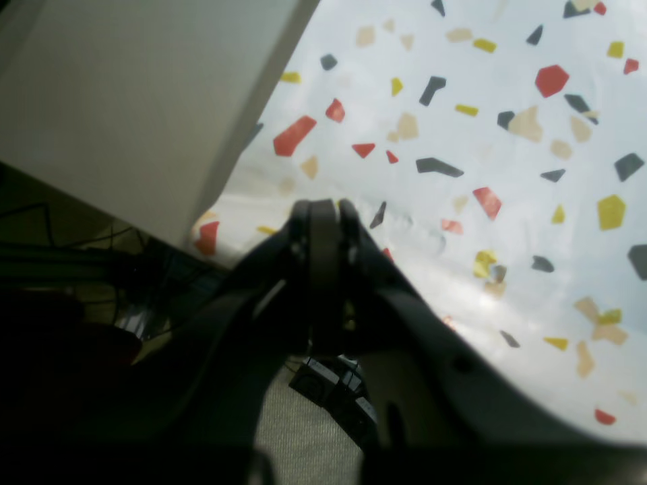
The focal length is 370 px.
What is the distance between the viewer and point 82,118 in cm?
17.3

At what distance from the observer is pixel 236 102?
169mm

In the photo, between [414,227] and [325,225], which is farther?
[414,227]

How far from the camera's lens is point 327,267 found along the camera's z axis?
96 millimetres

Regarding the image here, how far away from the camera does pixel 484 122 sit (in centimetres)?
15.9

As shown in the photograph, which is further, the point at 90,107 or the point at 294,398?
the point at 294,398

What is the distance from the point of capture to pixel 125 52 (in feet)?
0.572

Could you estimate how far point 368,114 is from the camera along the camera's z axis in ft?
0.524

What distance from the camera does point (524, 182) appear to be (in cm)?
15.6

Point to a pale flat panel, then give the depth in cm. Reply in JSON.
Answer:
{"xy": [103, 102], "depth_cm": 17.3}

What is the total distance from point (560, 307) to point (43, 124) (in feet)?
0.808

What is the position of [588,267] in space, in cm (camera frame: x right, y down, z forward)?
(10.9, 1.0, 15.0)

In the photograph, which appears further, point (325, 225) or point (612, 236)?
point (612, 236)

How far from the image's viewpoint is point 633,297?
14.7 centimetres

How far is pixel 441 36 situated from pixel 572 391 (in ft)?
0.514

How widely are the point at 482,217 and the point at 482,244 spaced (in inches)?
0.46

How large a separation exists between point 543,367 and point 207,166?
164 millimetres

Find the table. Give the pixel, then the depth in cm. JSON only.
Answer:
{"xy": [556, 168], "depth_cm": 15.5}

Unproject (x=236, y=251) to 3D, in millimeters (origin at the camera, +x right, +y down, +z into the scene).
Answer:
(-34, 4, 142)
